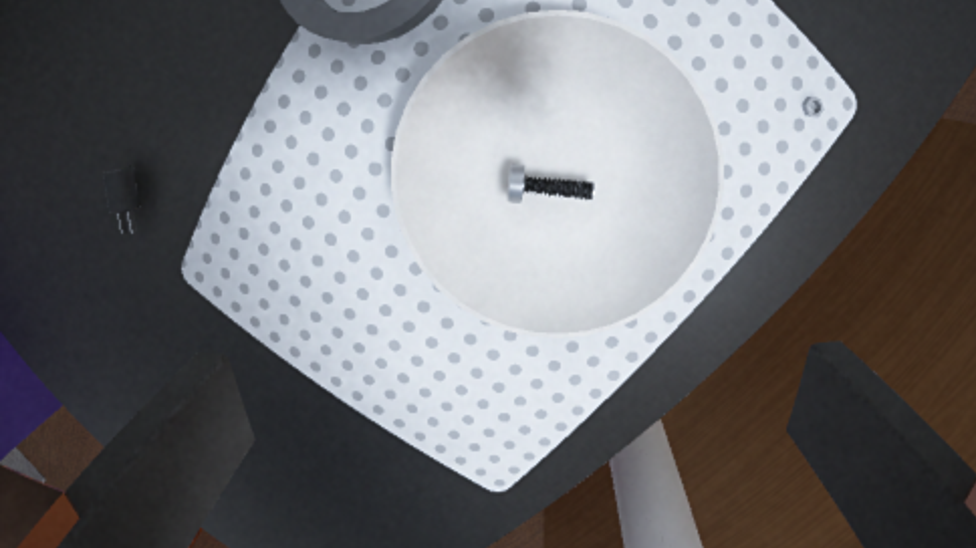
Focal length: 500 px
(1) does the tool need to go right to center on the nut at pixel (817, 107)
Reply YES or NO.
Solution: YES
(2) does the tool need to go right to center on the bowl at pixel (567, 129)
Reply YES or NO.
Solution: YES
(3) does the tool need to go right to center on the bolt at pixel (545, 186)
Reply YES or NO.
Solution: YES
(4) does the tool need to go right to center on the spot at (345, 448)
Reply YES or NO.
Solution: NO
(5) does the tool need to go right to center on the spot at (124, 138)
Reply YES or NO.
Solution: NO
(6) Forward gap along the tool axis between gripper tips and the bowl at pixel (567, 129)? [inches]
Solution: 8.7in
